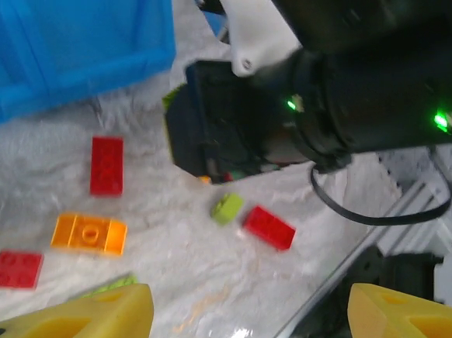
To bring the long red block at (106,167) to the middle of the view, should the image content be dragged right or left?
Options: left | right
right
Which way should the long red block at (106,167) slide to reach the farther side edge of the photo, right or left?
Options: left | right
right
